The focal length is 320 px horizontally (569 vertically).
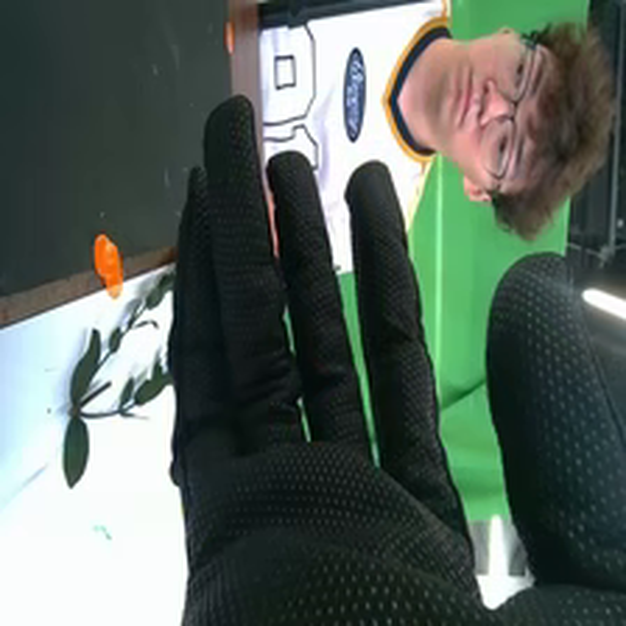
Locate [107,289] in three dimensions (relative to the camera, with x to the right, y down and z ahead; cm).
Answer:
(-11.3, -0.7, 17.0)

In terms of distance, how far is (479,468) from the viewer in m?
1.30

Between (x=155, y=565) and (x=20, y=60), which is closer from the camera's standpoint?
(x=20, y=60)

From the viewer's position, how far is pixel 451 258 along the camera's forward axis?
3.931ft

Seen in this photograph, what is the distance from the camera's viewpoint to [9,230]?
0.12 metres

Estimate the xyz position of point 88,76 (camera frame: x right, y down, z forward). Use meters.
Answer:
(-0.116, -0.067, 0.159)

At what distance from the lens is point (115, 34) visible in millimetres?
178

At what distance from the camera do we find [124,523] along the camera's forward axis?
0.18 meters

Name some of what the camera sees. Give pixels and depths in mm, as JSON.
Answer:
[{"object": "dark-leaved sprig", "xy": [76, 451], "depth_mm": 152}]

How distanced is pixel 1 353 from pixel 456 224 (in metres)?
1.26

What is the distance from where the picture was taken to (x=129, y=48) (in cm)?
18.9

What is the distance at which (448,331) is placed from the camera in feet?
4.03

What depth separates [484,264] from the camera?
46.72 inches

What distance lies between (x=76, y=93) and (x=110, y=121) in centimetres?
2.1

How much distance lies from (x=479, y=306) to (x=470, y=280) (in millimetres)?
65

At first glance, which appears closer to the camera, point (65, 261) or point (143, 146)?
point (65, 261)

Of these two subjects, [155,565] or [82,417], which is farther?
[155,565]

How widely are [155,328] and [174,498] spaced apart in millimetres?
75
